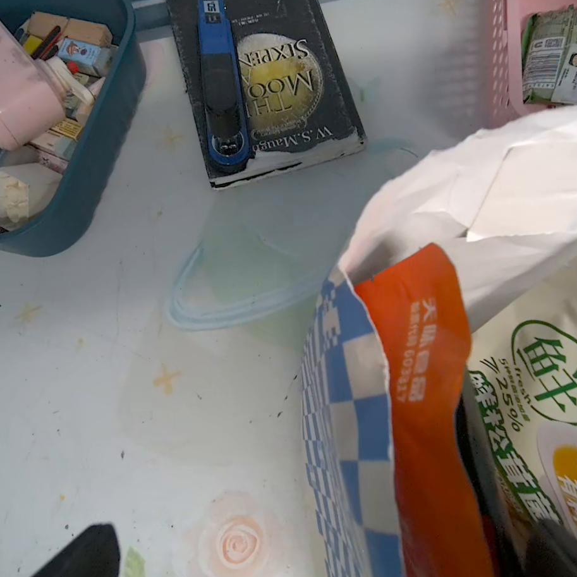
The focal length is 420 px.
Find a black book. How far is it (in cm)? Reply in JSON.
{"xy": [306, 127], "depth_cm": 39.1}
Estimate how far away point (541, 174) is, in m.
0.12
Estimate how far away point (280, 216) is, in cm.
38.8
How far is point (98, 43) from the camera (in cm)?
39.9
